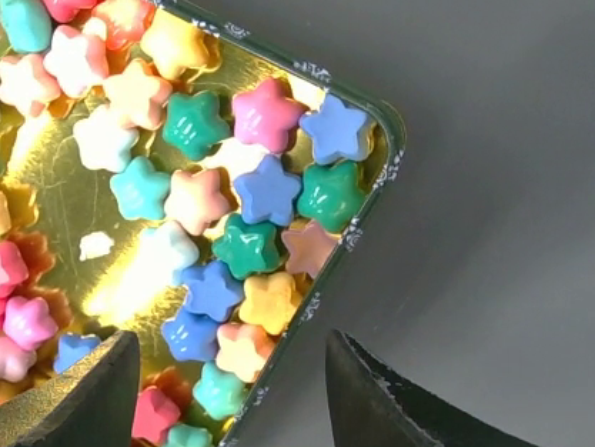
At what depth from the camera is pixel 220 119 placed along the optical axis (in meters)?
0.191

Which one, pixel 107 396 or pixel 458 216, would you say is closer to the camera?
pixel 107 396

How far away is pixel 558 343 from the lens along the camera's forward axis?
19.2cm

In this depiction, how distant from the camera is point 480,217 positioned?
7.45 inches

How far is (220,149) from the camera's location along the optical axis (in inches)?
7.73

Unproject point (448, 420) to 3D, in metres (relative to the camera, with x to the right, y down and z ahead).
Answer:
(0.024, 0.031, 0.088)

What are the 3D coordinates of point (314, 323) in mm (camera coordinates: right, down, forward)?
(6, 38, 210)

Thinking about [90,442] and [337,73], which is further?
[337,73]

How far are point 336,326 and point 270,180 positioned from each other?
6.2 cm

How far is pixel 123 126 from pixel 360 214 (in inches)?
3.81

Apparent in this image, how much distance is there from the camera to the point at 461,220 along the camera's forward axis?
19.1 cm

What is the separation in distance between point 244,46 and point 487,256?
10.5 cm

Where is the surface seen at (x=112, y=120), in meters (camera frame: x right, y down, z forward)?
(-0.066, -0.036, 0.195)

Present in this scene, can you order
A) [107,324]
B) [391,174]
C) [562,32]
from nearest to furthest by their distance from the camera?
1. [391,174]
2. [562,32]
3. [107,324]

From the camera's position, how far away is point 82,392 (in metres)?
0.095

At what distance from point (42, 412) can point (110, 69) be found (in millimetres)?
142

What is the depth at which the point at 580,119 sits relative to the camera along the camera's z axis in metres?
0.178

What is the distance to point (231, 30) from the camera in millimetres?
149

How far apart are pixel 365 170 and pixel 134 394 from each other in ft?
0.329

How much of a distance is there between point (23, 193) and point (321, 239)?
0.408 ft

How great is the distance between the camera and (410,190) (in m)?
0.192

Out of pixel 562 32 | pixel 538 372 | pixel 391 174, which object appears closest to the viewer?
pixel 391 174

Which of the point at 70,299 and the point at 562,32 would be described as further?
the point at 70,299
